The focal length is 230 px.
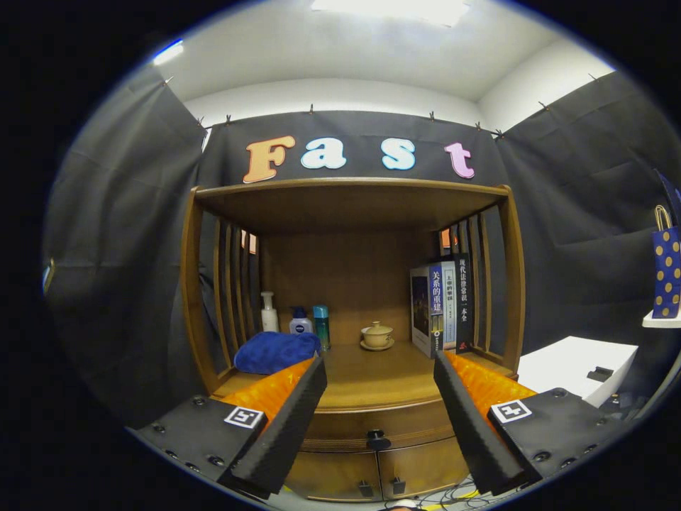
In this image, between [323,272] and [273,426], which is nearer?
[273,426]

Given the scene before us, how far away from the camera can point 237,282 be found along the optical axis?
538mm

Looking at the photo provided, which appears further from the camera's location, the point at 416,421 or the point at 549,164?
the point at 549,164

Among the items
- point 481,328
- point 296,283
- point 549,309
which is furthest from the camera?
point 549,309

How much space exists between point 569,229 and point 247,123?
2119 mm

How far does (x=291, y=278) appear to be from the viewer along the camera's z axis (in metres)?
0.709

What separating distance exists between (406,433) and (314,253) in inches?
23.78

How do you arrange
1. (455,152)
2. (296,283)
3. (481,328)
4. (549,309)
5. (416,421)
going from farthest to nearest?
(455,152), (549,309), (296,283), (481,328), (416,421)

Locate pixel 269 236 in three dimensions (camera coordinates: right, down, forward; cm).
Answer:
(-23.1, -7.0, 72.2)

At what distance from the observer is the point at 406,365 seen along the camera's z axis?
18.44 inches

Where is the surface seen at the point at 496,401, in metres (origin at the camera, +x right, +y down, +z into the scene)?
(0.064, 0.073, 0.064)

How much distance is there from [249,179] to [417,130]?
1.075 metres

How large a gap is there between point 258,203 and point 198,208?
0.406 ft

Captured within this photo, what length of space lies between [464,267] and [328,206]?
0.356 m

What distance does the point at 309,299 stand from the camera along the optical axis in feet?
2.301

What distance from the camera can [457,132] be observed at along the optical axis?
127.5 centimetres

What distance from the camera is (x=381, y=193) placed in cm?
39.7

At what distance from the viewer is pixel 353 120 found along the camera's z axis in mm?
1208

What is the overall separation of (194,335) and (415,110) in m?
2.023

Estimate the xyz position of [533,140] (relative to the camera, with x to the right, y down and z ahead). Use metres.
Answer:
(1.333, -1.009, 1.037)

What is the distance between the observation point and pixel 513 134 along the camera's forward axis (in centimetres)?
122.1

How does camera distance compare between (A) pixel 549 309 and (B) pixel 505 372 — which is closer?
(B) pixel 505 372

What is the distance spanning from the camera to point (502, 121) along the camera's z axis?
1376mm
